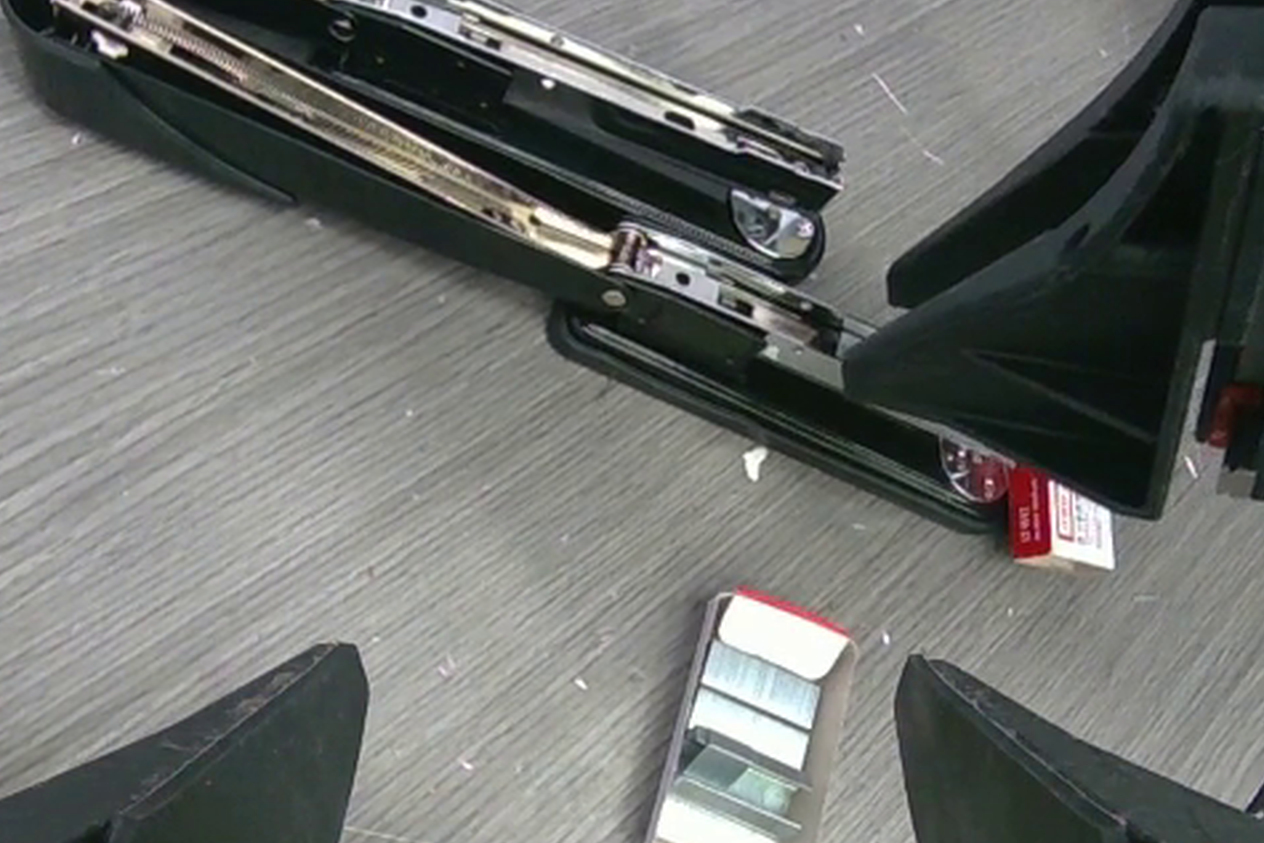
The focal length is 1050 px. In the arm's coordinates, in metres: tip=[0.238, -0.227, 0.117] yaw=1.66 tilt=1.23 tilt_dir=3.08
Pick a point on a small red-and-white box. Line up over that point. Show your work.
Small red-and-white box: at (1063, 533)
Going straight down, the gripper lands at: (449, 751)
Error right in the image ≈ 0.173 m
Error up in the image ≈ 0.072 m
Image right, in the arm's axes = (cos(yaw), sin(yaw)) = (cos(1.66), sin(1.66)) = (-0.089, 0.996)
Image up, in the arm's axes = (-sin(yaw), cos(yaw)) = (-0.996, -0.089)
Move = error right × image right + error up × image up = 0.173 × (-0.089, 0.996) + 0.072 × (-0.996, -0.089) = (-0.087, 0.166) m
New position = tip + move = (0.238, -0.227) + (-0.087, 0.166) = (0.151, -0.061) m
Length of the move = √((-0.087)² + 0.166²) = 0.187 m
Lined up before the move (within 0.02 m)? 0.187 ≥ 0.02, so no
